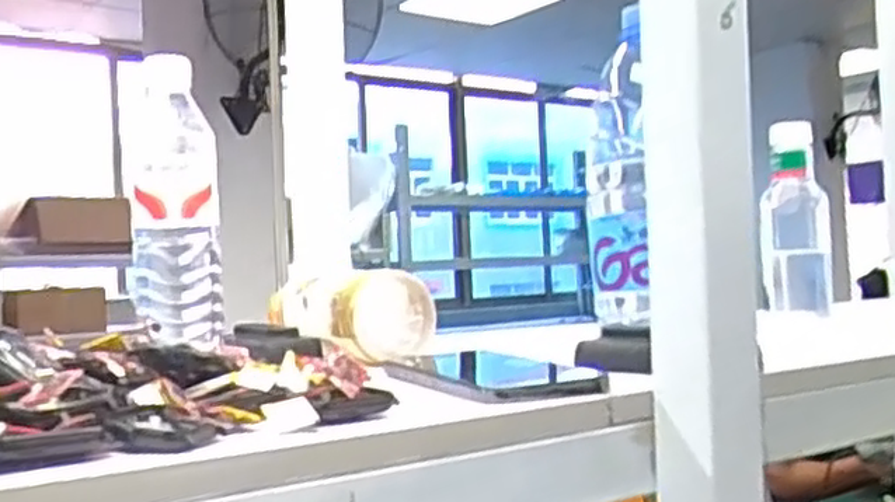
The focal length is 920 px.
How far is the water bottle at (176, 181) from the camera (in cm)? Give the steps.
Endpoints: (167, 53), (177, 342)
True size ~ 20.0 cm
Apparent size = sqrt((177 - 167)**2 + (342 - 53)**2) = 289 px
Distance from the camera = focal length * true size / apparent size = 920 * 20.0 / 289 = 63.7 cm
